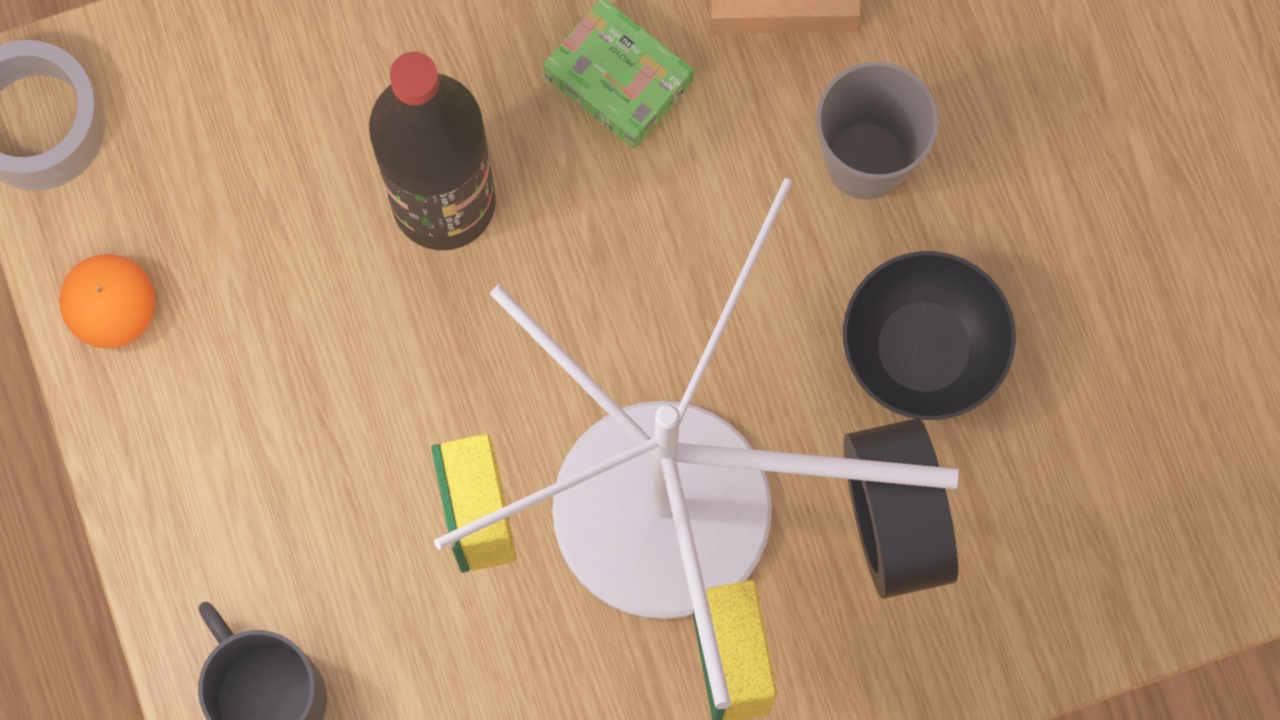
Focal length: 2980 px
The distance between the lens and the spot at pixel 609,513 is 7 feet.
The box at 618,72 has a depth from the camera of 7 feet.
Measured from the camera, the cup at 875,127 is 7 feet away.
